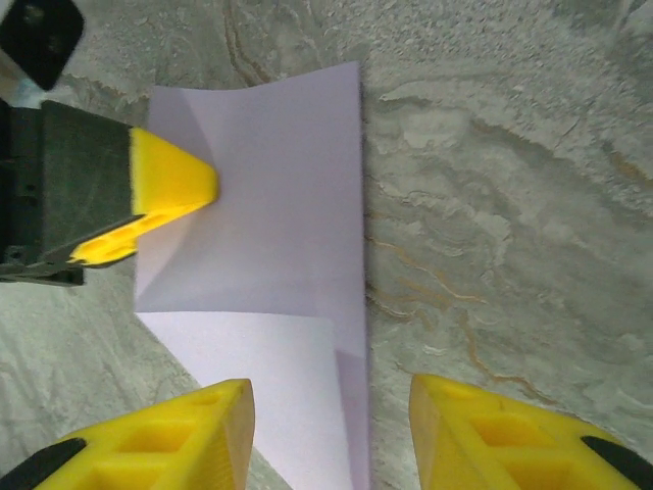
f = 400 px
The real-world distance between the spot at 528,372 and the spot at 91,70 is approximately 34 centimetres.
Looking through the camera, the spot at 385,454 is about 15 centimetres away.
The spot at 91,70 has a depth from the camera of 30 centimetres.
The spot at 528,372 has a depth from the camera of 13 centimetres.
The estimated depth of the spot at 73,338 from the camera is 28 centimetres.
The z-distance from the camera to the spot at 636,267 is 11 centimetres.
